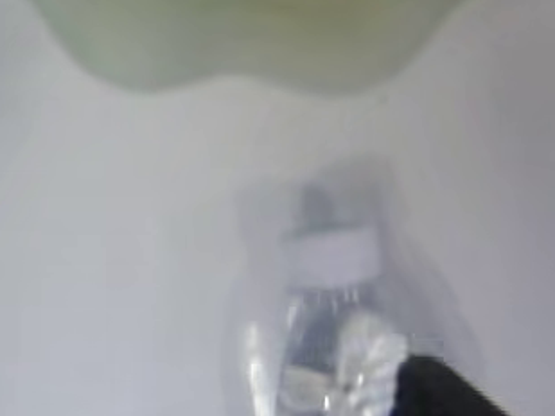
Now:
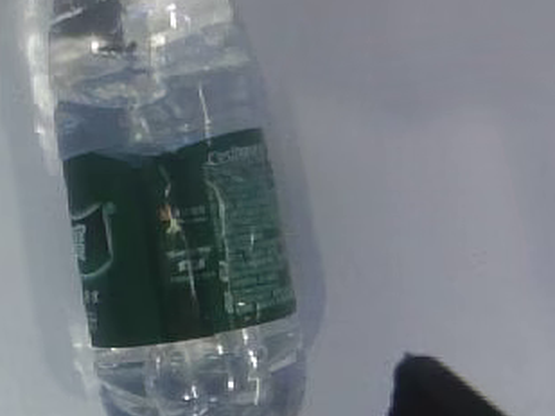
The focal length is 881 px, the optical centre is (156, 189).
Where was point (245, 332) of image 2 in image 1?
out of view
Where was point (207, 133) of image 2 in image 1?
out of view
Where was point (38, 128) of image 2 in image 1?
out of view
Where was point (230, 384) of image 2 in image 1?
out of view
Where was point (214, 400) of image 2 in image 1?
out of view
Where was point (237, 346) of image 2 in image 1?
out of view
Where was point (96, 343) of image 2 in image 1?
out of view
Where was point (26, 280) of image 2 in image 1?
out of view
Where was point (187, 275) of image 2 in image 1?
out of view
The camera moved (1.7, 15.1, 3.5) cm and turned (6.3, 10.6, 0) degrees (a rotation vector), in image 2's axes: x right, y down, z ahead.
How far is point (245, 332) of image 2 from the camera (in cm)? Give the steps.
Match in image 1: out of view, so can't triangulate
Estimated depth ≈ 23.2 cm
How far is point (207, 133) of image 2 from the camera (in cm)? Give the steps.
Match in image 1: out of view, so can't triangulate
Estimated depth ≈ 23.3 cm
